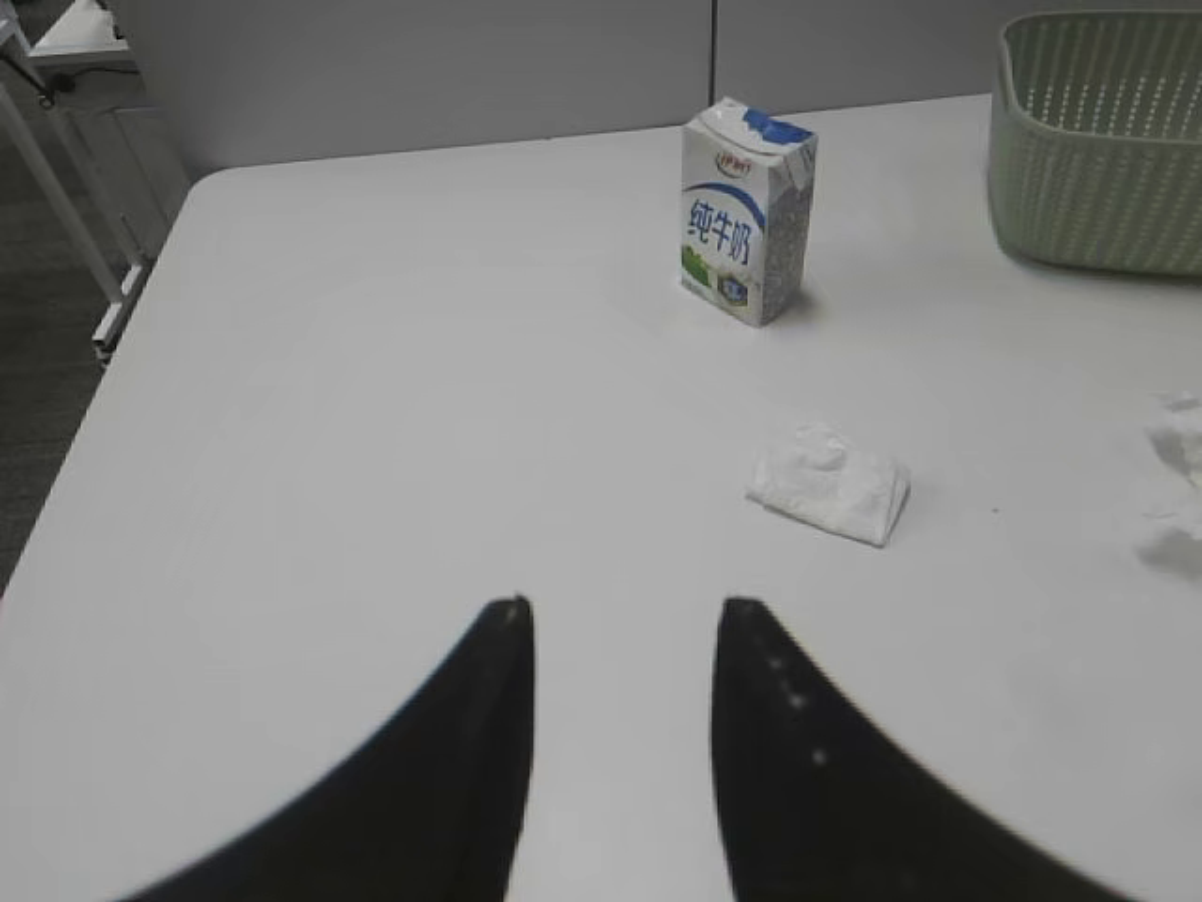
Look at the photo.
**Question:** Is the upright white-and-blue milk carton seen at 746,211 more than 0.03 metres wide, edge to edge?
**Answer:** Yes

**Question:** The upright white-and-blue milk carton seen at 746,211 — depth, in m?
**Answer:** Estimated at 0.463 metres.

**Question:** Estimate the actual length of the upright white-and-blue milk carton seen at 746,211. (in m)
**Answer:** Around 0.109 metres, longest side.

